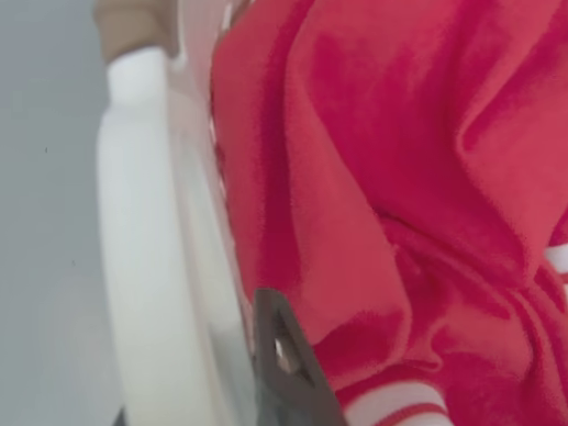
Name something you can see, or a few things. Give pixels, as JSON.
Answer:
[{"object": "laundry basket", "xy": [152, 284]}]

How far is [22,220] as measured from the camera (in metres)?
0.380

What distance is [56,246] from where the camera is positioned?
0.384m

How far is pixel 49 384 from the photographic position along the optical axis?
1.222 feet

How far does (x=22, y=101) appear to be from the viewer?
0.386 metres

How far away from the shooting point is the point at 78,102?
15.40 inches
